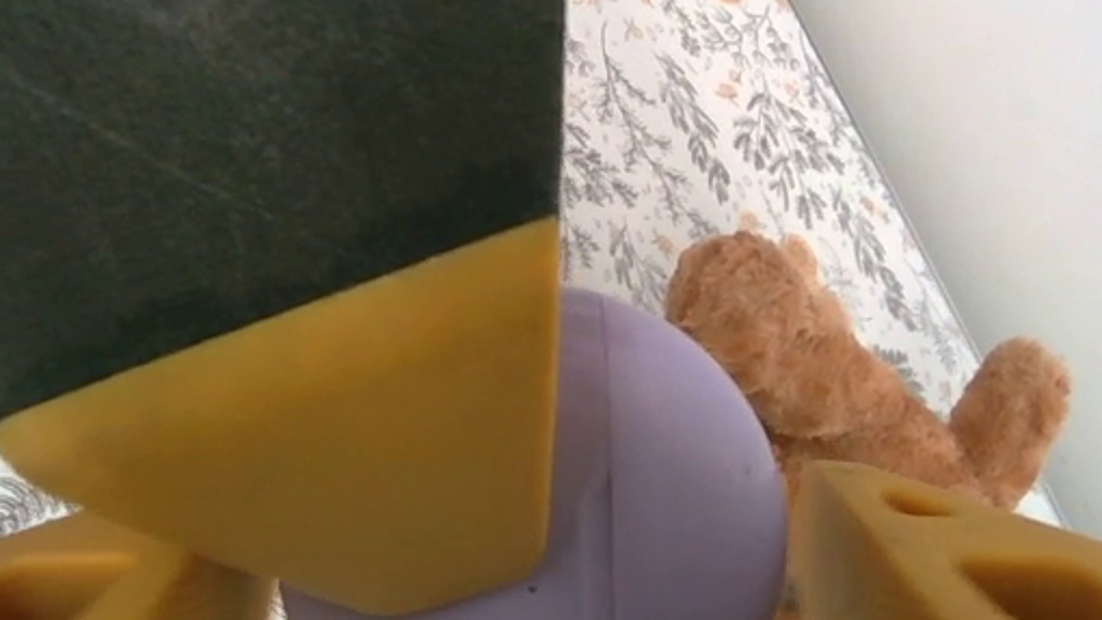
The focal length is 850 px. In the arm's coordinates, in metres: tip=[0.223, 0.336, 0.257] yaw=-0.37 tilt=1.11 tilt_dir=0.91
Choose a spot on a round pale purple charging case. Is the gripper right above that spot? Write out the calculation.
Round pale purple charging case: at (642, 616)
Where the gripper would land: (536, 509)
Offset right in the image ≈ 0.001 m
Offset up in the image ≈ -0.013 m
Image right, in the arm's axes = (cos(yaw), sin(yaw)) = (cos(-0.37), sin(-0.37)) = (0.932, -0.362)
Image up, in the arm's axes = (-sin(yaw), cos(yaw)) = (0.362, 0.932)
Move = offset right * image right + offset up * image up = 0.001 * (0.932, -0.362) + (-0.013) * (0.362, 0.932) = (-0.004, -0.012) m
New position = tip + move = (0.223, 0.336) + (-0.004, -0.012) = (0.219, 0.324) m
Length of the move = sqrt((-0.004)^2 + (-0.012)^2) = 0.013 m
Lined up (within 0.02 m)? 0.013 < 0.02, so yes
